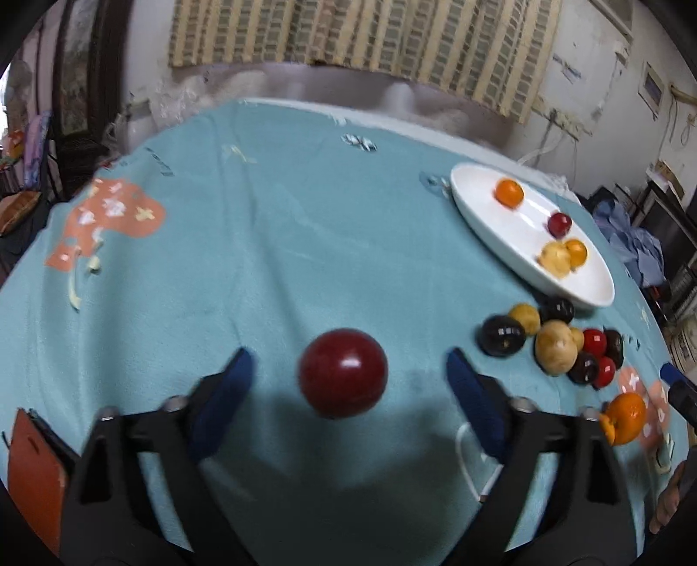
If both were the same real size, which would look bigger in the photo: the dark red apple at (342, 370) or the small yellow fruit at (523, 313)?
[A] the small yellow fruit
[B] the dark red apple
[B]
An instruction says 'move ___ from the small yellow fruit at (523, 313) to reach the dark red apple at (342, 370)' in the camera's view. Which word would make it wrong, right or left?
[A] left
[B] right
[B]
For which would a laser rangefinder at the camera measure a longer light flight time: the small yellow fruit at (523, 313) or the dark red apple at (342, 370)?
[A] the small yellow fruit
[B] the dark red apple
[A]
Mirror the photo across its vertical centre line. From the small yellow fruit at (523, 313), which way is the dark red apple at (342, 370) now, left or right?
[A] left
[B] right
[B]
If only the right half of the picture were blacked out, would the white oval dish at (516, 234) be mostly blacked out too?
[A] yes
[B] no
[A]
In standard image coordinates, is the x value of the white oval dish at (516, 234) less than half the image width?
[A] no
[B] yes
[A]
